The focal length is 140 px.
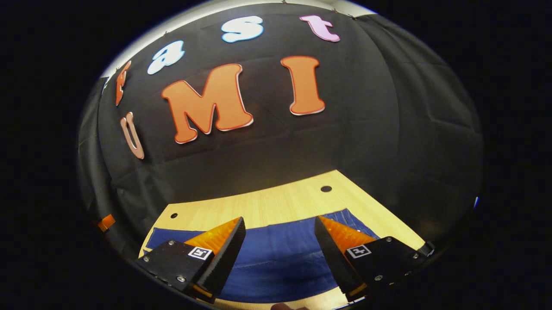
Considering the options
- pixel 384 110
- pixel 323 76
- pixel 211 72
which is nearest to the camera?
pixel 211 72

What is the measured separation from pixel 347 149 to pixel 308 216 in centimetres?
47.7

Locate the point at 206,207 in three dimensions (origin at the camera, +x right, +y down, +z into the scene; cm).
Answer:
(-37.2, 29.5, 61.2)

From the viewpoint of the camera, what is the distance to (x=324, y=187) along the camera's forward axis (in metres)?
0.644

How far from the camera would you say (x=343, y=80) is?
51.8 centimetres

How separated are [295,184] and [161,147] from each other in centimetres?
73.5

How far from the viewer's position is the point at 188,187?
617 millimetres

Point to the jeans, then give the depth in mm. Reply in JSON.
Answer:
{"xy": [278, 258], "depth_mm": 293}

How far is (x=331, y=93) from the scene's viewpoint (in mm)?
542

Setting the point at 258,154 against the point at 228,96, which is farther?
the point at 258,154

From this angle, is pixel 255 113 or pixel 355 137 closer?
pixel 255 113

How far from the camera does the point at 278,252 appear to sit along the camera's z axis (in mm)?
317

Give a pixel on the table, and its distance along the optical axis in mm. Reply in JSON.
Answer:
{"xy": [267, 204], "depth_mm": 588}

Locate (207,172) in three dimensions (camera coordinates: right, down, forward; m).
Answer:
(-0.338, 0.074, 0.598)

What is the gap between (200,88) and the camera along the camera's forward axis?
420mm

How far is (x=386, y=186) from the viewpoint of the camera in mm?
672

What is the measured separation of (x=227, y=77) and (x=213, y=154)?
37.8cm

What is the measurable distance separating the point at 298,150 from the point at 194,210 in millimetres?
656

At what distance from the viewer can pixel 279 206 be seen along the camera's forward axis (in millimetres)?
569
